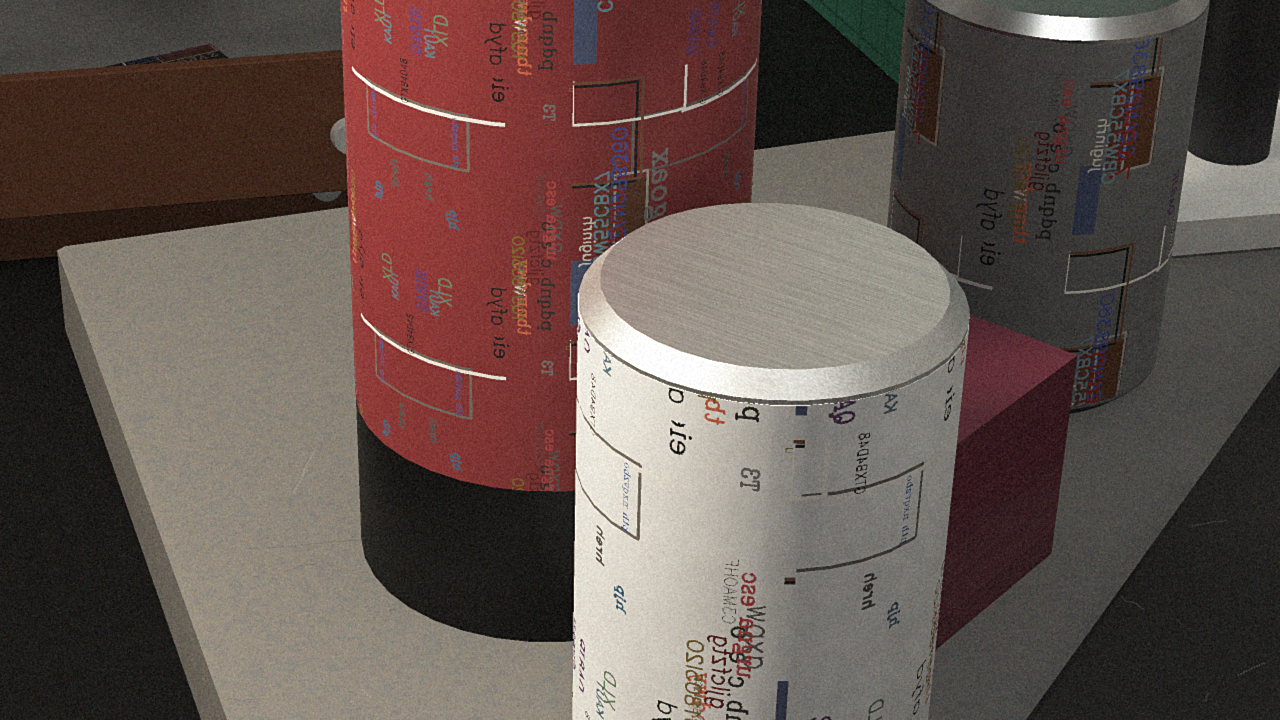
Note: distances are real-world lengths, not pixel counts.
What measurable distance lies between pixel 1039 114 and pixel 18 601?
115.5cm

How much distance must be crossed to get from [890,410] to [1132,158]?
0.603 feet

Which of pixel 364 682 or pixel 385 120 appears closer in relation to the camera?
pixel 385 120

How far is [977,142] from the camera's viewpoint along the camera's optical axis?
0.605 m

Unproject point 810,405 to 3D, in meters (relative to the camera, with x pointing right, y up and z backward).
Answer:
(0.030, -0.008, -0.440)

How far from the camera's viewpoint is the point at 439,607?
55.5 cm

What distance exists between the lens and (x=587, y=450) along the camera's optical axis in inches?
18.60

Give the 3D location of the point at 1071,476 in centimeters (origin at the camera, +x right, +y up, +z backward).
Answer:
(10.7, -2.9, -61.7)

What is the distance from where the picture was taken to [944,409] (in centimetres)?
46.0

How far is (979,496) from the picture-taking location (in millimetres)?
544

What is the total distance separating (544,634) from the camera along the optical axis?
0.551 metres

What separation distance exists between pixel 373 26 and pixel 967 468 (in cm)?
15.7

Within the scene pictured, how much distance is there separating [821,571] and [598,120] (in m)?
0.101

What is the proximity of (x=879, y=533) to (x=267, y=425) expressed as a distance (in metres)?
0.218

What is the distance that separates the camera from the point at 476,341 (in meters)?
0.516

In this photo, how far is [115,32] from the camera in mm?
2077

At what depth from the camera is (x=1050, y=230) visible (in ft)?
2.000

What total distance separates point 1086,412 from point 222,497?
8.72 inches

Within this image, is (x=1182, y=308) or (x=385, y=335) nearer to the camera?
(x=385, y=335)

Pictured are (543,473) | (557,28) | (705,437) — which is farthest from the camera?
(543,473)

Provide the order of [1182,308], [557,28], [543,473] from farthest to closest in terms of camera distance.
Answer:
[1182,308]
[543,473]
[557,28]

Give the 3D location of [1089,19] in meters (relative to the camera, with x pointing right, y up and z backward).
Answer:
(0.106, 0.080, -0.586)
